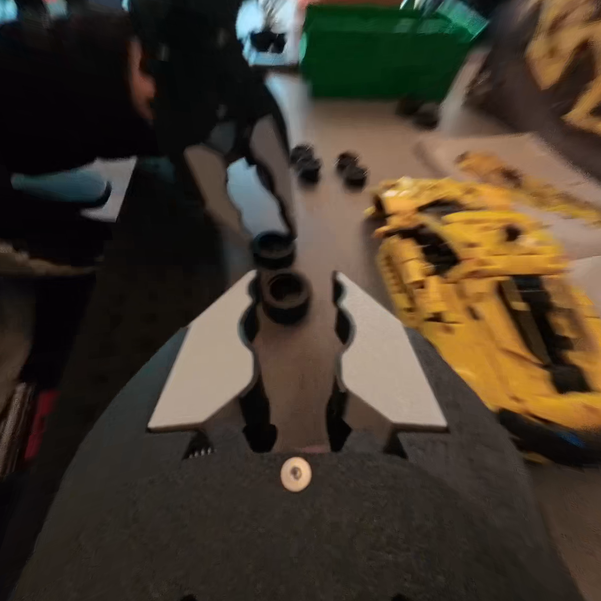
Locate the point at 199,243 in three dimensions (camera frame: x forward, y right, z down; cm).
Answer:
(23.7, -9.4, -5.3)

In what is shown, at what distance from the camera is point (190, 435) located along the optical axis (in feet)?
0.197

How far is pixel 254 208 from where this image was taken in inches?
11.75

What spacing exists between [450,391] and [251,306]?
74mm

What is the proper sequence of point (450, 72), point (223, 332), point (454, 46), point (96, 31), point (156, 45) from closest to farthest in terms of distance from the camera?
1. point (223, 332)
2. point (156, 45)
3. point (96, 31)
4. point (454, 46)
5. point (450, 72)

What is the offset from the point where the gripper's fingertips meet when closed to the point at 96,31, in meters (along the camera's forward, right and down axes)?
(0.050, -0.163, -0.201)

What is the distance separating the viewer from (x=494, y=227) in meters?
0.186

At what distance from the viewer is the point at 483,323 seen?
0.161 metres

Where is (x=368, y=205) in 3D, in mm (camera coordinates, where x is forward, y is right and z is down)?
(307, 82, -116)

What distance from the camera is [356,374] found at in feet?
0.247

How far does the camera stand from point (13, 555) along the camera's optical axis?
0.369 feet

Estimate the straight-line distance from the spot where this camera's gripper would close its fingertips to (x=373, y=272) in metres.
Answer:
0.120

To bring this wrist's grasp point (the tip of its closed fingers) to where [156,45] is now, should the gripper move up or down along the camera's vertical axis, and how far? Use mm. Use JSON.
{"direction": "up", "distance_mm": 143}

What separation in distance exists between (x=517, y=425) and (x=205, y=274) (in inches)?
8.93

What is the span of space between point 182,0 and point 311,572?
0.201 m

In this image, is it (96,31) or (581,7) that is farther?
(581,7)

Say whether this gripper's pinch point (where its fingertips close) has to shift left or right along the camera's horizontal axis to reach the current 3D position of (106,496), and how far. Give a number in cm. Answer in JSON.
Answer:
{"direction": "left", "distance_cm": 3.7}

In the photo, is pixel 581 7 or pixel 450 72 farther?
pixel 450 72

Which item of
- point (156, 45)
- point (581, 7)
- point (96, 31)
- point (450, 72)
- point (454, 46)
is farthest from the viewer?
point (450, 72)

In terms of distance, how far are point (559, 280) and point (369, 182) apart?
0.235 metres

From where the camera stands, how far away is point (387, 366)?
0.078m

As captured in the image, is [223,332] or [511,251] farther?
[511,251]

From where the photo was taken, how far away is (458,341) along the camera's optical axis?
0.515 ft

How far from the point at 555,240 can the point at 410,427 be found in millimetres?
317

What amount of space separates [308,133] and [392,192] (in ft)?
0.791

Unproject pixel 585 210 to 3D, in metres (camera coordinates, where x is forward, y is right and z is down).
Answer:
(0.290, 0.328, -0.103)

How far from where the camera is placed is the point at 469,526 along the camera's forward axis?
4.3 cm
